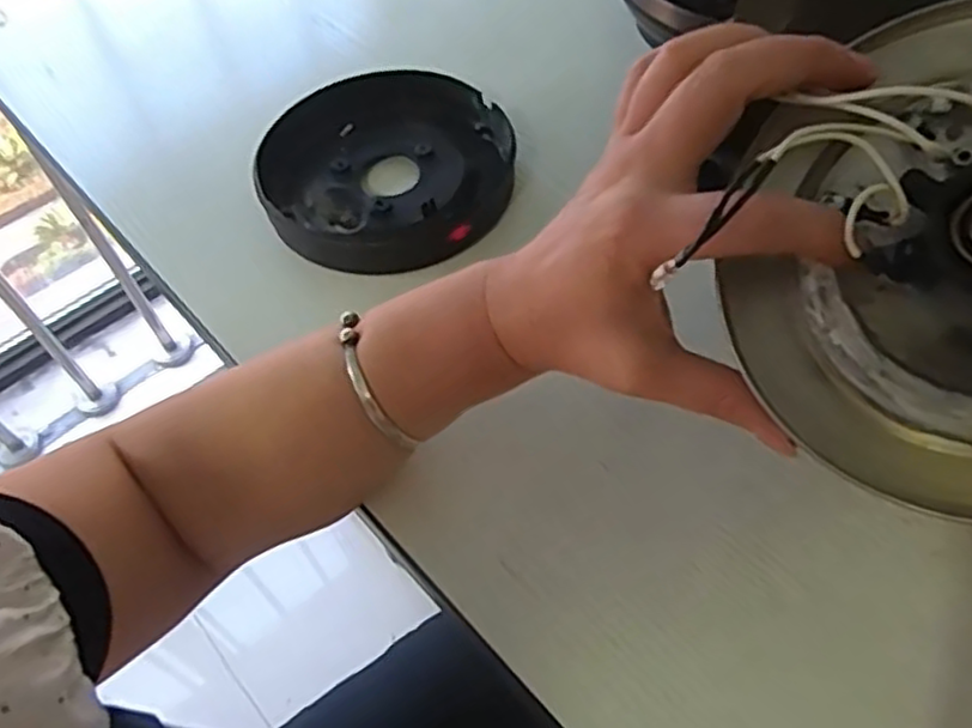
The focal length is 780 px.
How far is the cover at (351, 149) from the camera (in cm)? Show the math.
Opposite edges: (253, 172), (514, 172)
Real size ≈ 16.1 cm
Size in pixels = 514 − 253 = 261 px
Depth = focal length × real size / size in pixels = 780 × 16.1 / 261 = 48.1 cm
